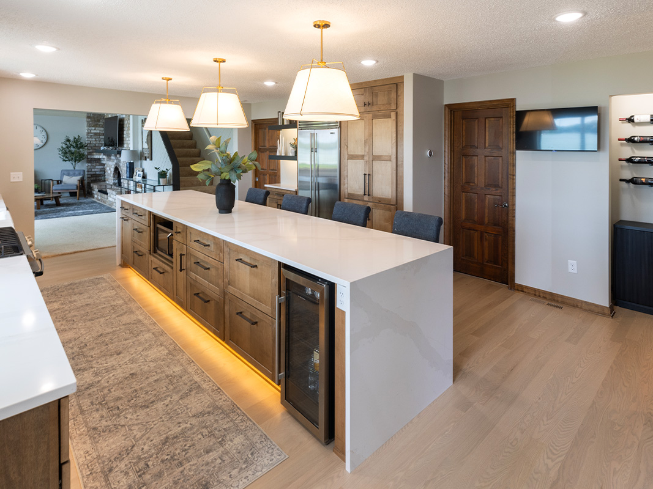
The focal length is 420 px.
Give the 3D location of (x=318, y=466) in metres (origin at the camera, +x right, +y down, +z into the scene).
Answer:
(-0.04, 1.05, 1.97)

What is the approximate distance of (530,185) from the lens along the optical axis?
14.1 feet

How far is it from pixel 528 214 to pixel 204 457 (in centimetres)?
381

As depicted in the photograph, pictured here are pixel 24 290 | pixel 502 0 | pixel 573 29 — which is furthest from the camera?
pixel 573 29

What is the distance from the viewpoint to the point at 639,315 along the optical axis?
3.74 metres

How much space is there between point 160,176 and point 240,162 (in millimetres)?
5857

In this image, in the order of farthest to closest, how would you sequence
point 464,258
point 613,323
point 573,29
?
point 464,258 > point 613,323 > point 573,29

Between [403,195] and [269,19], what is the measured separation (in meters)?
2.50

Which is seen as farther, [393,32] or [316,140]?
[316,140]

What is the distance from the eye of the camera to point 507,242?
458 cm

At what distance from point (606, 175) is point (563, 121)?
63cm

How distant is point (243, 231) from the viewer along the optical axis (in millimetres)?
2935

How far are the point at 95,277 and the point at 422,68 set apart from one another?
13.8ft

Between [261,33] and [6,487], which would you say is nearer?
[6,487]

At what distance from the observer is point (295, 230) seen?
9.94 feet

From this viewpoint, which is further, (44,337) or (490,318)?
(490,318)

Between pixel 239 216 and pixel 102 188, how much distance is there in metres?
9.74

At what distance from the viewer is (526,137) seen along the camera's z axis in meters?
4.16

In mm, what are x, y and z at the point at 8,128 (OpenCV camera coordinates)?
(-3858, -1409, 5140)

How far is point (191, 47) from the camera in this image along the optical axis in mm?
3534

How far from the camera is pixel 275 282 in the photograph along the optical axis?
2.37 m

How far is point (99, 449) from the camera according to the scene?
2.05m

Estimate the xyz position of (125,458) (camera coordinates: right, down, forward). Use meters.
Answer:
(-0.95, 1.01, 1.99)
